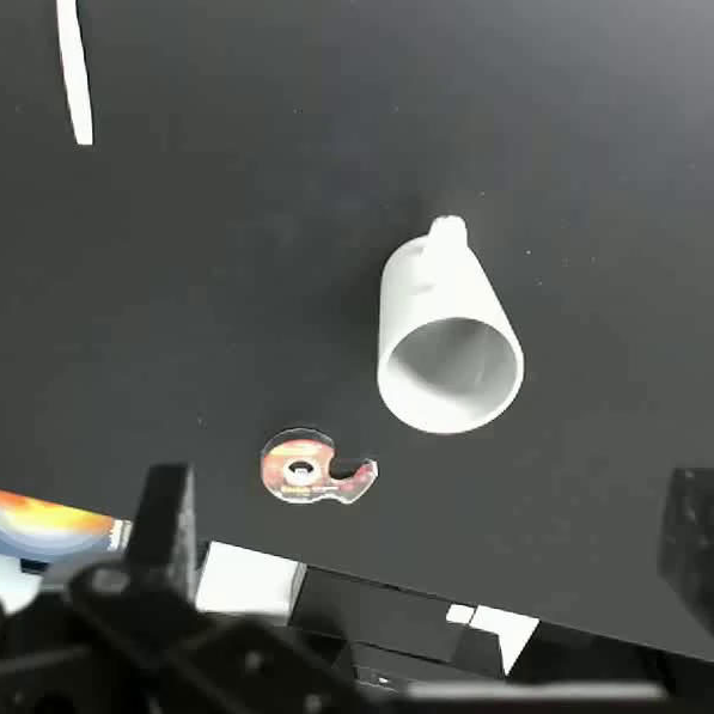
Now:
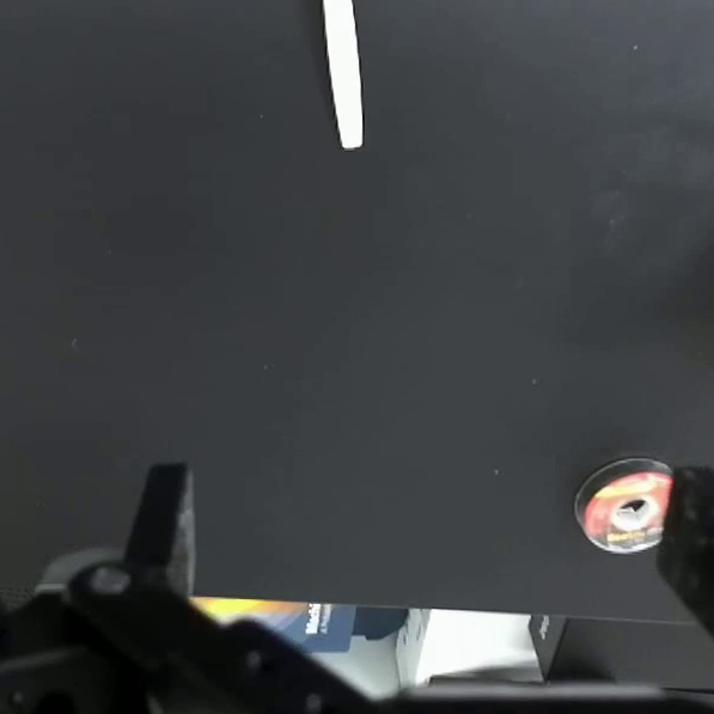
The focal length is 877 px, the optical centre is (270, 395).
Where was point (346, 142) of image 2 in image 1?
[79, 139]
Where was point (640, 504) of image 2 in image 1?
[305, 465]
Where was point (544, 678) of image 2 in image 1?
[290, 625]
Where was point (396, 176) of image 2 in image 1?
[117, 171]
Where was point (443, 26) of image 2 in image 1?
[151, 66]
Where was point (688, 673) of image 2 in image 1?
[406, 640]
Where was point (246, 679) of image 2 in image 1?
on the gripper
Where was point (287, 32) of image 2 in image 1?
[34, 48]
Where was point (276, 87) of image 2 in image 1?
[26, 87]
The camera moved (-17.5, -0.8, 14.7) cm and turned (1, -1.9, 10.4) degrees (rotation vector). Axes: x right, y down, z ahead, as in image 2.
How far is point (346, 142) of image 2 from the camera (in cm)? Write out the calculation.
Match in image 1: (79, 139)
Lens distortion: small
Corrected for the turn = (79, 139) rotated by (-1, 1.9, -10.4) degrees = (69, 193)
Shift in x = 69 − 346 = -277 px
Pixels from centre = 69 − 270 = -201 px
Depth = (focal length × move right − pixels from centre × move ahead) ÷ shift = (877 × (-17.5) − (-201) × 14.7) ÷ (-277) = (-15347.5 − (-2954.7)) ÷ (-277) = -12392.8 ÷ (-277) = 44.7 cm
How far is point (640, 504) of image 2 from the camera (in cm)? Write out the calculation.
Match in image 1: (305, 465)
Lens distortion: small
Corrected for the turn = (305, 465) rotated by (-1, 1.9, -10.4) degrees = (348, 470)
Shift in x = 348 − 640 = -292 px
Pixels from centre = 348 − 270 = 78 px
Depth = (focal length × move right − pixels from centre × move ahead) ÷ shift = (877 × (-17.5) − 78 × 14.7) ÷ (-292) = (-15347.5 − 1146.6) ÷ (-292) = -16494.1 ÷ (-292) = 56.5 cm
